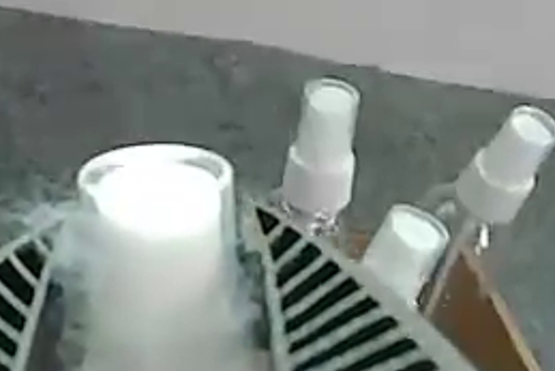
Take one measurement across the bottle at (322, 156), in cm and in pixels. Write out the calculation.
Actual size: about 2.2 cm
Opposite edges: (291, 149), (355, 165)
Size in pixels = sqrt((355 - 291)^2 + (165 - 149)^2) = 66 px
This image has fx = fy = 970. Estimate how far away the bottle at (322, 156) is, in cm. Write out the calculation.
Distance from the camera = focal length * actual size / size in pixels = 970 * 2.2 / 66 = 32.3 cm
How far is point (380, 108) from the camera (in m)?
0.54
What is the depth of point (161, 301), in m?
0.12
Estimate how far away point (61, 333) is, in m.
0.12
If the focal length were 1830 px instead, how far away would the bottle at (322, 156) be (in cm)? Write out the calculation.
Distance from the camera = focal length * actual size / size in pixels = 1830 * 2.2 / 66 = 61.0 cm
